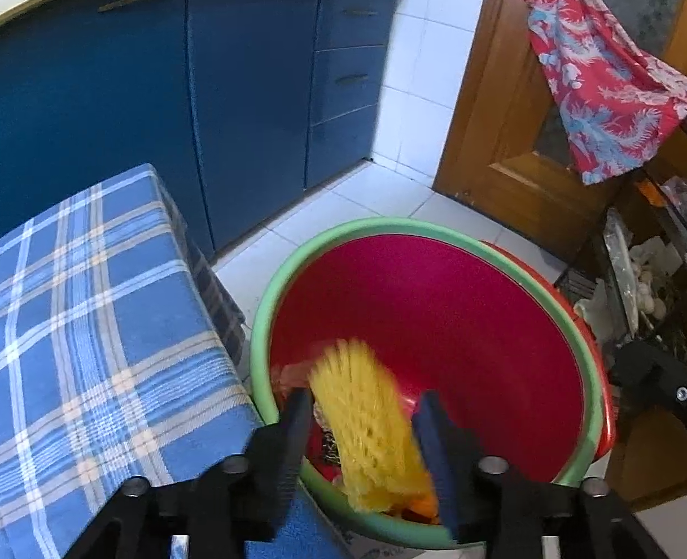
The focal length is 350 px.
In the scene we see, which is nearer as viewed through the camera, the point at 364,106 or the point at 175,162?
the point at 175,162

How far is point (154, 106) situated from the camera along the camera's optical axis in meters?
0.54

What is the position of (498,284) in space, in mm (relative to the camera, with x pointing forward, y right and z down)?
(290, 138, 2)

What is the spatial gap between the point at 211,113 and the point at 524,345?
2.416 feet

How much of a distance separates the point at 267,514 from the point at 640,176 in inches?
35.99

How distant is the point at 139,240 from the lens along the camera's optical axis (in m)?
0.23

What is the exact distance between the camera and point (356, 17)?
828mm

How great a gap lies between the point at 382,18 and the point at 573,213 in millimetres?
910

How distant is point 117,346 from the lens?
17.2 cm

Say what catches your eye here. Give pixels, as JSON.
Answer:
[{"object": "blue plaid table", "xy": [66, 317]}, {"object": "yellow foam net", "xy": [365, 419]}]

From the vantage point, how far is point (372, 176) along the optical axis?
132.2 cm

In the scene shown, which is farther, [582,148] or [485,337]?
[582,148]

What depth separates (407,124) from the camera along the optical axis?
3.962 ft

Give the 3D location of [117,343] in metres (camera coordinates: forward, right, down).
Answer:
(0.173, -0.136, 0.035)

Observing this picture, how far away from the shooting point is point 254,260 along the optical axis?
987 mm

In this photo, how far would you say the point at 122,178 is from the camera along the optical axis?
295 millimetres

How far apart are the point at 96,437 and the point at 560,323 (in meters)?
0.33

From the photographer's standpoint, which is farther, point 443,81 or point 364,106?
point 364,106
